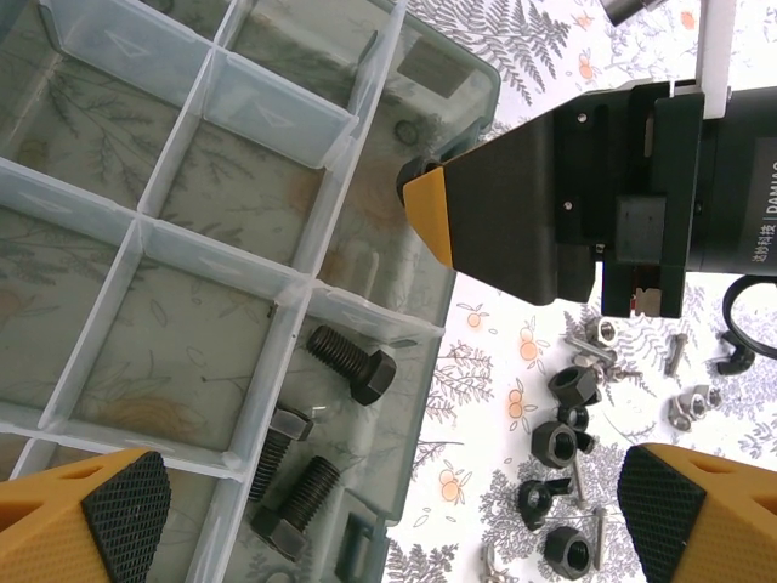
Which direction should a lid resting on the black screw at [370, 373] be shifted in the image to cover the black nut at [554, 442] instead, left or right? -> Right.
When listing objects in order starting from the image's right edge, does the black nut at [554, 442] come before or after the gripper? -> Before.
